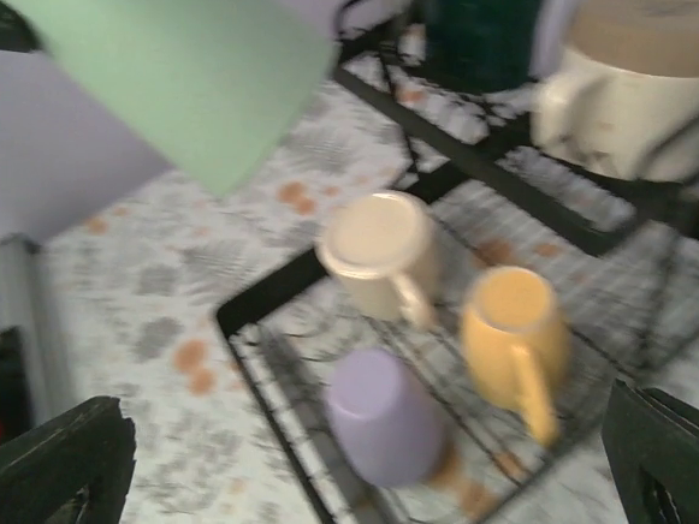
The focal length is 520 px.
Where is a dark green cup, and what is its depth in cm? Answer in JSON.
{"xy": [481, 0], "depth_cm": 33.6}
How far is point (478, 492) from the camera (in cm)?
39.9
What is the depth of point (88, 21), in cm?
17.2
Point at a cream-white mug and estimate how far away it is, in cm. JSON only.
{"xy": [375, 246], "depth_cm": 44.5}
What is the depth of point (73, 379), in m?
0.577
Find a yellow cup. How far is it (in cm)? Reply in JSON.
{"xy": [514, 331], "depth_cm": 34.0}
